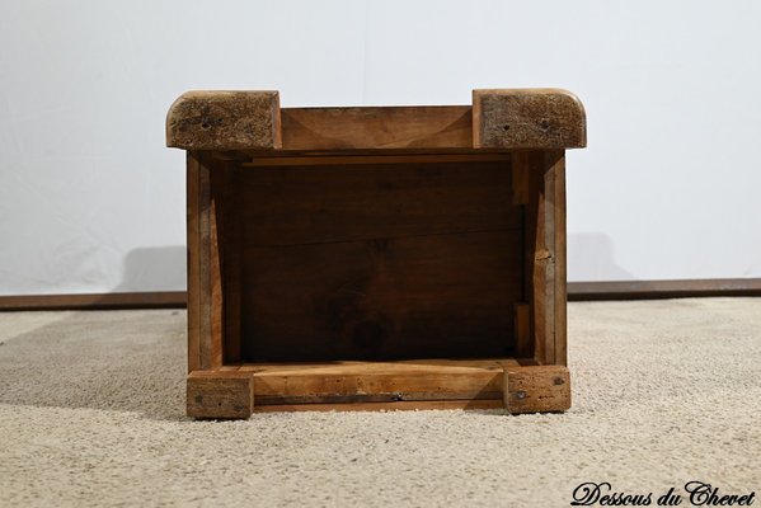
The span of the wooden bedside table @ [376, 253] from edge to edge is 15.5 in.
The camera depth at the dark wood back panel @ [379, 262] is 46.5 in.
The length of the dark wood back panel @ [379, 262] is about 11.8 in.
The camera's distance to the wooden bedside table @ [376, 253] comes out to 46.6 in.
